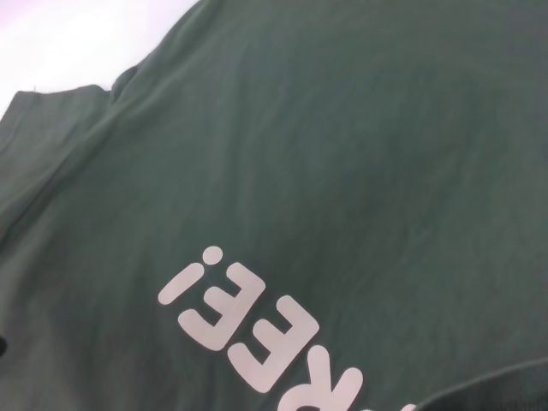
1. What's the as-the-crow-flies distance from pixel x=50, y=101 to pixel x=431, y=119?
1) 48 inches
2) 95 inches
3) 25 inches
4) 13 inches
4
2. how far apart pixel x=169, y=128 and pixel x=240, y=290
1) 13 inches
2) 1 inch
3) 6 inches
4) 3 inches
3
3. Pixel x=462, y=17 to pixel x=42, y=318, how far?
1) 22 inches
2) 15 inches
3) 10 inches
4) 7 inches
2
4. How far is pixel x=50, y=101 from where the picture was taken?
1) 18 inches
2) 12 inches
1
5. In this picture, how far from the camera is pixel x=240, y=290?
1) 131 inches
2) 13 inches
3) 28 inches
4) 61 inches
2
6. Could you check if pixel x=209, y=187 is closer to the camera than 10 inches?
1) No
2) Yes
1
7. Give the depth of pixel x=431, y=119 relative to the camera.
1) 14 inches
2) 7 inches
1
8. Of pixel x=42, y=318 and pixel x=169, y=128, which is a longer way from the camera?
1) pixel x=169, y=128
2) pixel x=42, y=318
1
